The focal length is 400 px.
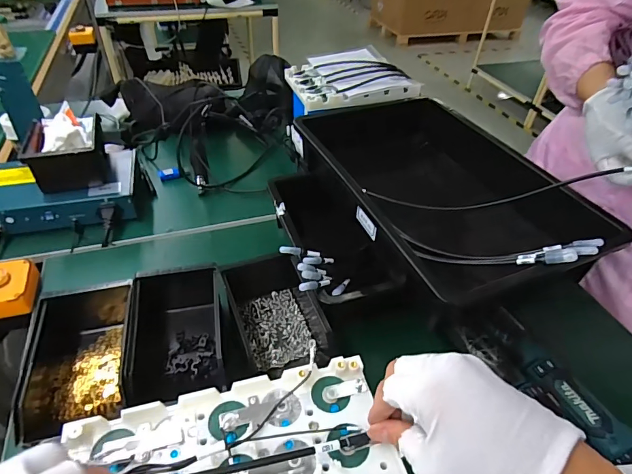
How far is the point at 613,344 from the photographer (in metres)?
0.577

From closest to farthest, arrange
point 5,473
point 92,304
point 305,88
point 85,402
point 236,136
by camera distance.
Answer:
point 5,473 < point 85,402 < point 92,304 < point 305,88 < point 236,136

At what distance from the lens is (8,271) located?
0.559 metres

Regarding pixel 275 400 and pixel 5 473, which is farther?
pixel 275 400

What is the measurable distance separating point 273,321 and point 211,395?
0.234m

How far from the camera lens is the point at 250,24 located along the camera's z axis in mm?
2412

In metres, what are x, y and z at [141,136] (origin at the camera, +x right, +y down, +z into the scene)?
(-0.380, -0.218, 0.878)

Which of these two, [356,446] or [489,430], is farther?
[356,446]

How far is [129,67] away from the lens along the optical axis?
2.250 m

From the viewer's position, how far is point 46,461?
22.8 centimetres

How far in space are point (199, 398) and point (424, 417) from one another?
0.598 ft

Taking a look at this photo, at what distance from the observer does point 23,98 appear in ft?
2.385

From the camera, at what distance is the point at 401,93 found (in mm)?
786

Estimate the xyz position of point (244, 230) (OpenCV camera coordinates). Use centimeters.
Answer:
(-12.7, -1.1, 71.6)

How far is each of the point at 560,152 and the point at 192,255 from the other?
627 millimetres

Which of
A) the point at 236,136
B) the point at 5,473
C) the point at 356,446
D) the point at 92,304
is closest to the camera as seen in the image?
the point at 5,473

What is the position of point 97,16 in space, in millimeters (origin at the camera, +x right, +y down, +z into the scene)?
(-909, -916, 1681)

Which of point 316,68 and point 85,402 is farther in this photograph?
point 316,68

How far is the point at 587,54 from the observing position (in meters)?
0.547

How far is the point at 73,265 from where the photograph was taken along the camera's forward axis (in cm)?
63.5

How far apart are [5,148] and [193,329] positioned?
58.3 cm

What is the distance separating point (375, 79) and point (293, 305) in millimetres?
506

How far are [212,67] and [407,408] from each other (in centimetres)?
271.4
